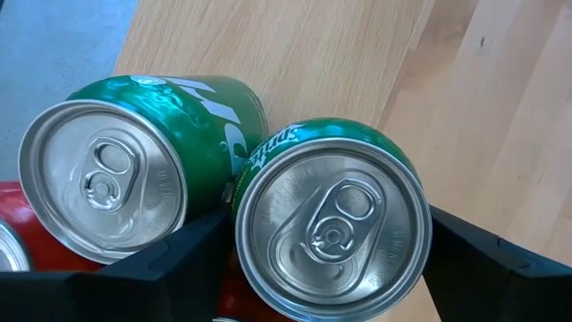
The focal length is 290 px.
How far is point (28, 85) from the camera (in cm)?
120.3
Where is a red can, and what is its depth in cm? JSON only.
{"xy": [50, 255], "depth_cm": 9.9}
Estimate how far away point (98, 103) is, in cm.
8.3
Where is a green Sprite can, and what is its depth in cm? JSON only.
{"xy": [331, 207], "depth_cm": 8.5}
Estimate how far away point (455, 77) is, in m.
0.349
